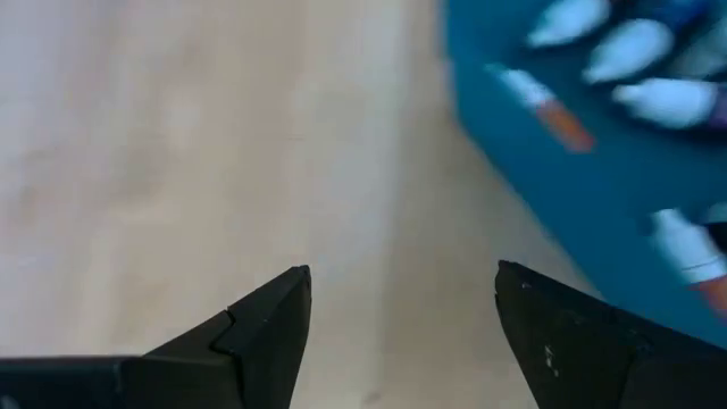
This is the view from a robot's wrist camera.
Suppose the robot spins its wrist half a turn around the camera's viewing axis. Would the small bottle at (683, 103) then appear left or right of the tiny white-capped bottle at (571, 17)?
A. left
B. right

A.

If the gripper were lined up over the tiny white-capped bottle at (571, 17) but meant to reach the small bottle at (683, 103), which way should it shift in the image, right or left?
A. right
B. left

A.

